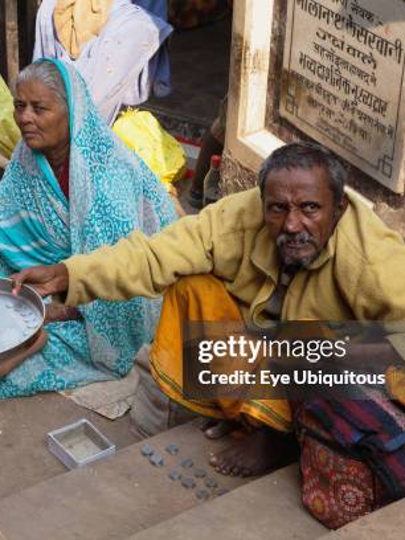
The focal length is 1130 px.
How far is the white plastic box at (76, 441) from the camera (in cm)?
415.2
